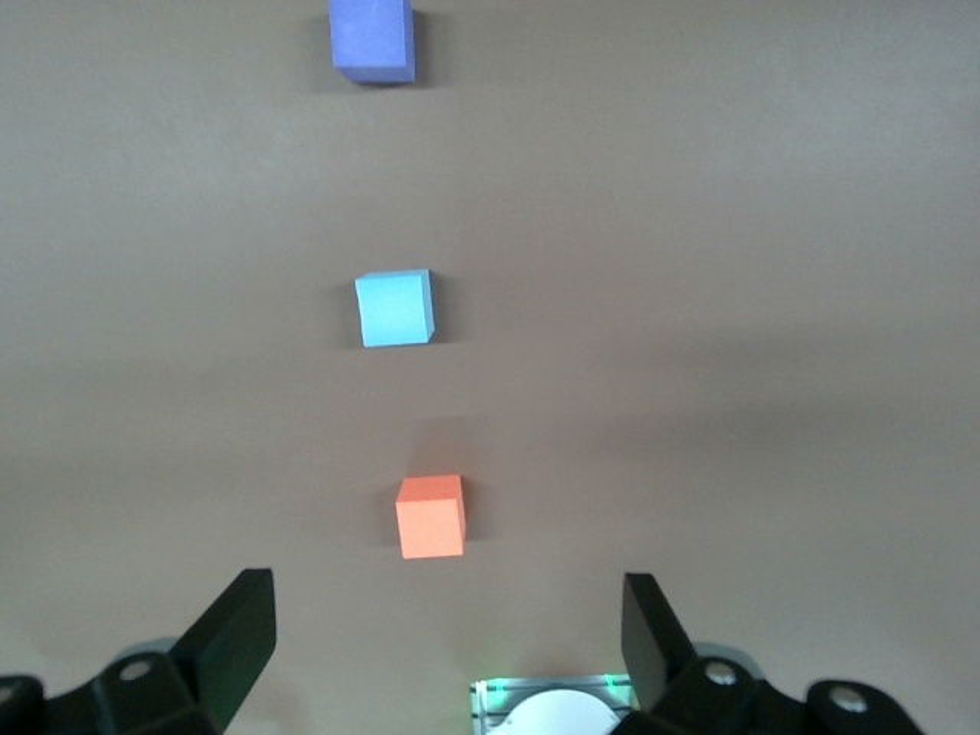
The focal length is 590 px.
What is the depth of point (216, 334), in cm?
59.7
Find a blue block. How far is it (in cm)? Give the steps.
Pixel: (372, 34)
Edges: (333, 42), (412, 42)
Size in pixels = 412 - 333 = 79 px
Real size ≈ 6.4 cm
Depth = focal length · real size / size in pixels = 590 · 6.4 / 79 = 47.8 cm
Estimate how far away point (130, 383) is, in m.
0.609
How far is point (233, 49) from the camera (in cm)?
52.8
